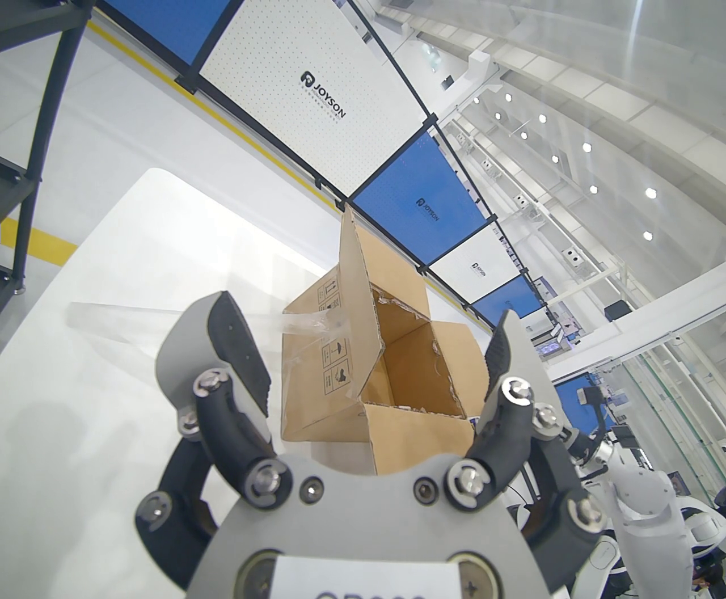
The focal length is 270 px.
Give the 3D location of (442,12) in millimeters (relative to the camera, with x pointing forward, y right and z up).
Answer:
(5424, 1626, 6255)

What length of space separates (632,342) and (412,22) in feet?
26.019

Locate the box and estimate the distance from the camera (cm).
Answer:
(391, 363), 67.2 cm

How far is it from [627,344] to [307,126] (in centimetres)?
588.3

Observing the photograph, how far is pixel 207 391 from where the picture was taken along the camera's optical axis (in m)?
0.077

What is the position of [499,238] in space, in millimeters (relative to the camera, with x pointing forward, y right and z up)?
(3492, 1723, 801)

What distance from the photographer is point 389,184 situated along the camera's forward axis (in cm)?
271.7

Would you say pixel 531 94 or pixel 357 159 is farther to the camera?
pixel 531 94

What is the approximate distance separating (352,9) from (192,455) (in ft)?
8.598

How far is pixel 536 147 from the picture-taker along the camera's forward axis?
230.46 inches

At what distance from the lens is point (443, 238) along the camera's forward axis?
11.045ft

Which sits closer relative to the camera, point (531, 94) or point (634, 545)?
point (634, 545)

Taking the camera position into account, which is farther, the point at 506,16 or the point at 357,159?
the point at 506,16

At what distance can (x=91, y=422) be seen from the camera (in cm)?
24.8

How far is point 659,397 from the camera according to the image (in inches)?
174.58

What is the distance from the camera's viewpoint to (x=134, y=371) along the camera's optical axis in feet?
0.985

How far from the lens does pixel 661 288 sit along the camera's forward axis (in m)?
4.530

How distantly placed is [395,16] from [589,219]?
6.215m
